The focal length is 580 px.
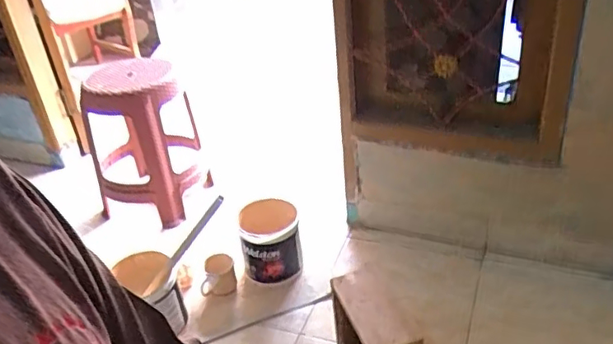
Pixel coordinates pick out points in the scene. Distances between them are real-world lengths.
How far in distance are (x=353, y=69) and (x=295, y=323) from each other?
0.677 m

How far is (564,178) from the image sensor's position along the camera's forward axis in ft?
4.614

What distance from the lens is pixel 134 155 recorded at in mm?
2110

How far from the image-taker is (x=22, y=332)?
25.1 centimetres

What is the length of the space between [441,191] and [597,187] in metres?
0.377

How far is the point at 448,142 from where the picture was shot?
1468 mm

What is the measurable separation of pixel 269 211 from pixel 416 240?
17.98 inches

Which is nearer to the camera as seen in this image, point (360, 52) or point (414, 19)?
point (414, 19)

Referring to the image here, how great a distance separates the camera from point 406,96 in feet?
4.778

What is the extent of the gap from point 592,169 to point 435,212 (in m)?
0.413

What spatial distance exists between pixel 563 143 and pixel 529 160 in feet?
0.291

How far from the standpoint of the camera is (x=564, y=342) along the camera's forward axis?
1.272 metres

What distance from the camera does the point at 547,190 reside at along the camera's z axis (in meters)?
1.426

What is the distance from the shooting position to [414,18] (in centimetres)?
125.2

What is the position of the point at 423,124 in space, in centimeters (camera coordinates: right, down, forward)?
(30.0, -12.1, 147.6)

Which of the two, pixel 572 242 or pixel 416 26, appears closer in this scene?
pixel 416 26

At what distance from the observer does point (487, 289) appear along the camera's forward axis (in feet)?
4.445

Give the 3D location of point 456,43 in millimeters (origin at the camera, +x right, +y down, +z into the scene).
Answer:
(354, -303, 1361)

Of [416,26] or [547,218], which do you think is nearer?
[416,26]

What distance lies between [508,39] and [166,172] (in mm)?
1123

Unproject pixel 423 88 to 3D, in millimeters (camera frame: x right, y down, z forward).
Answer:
(290, -206, 1427)
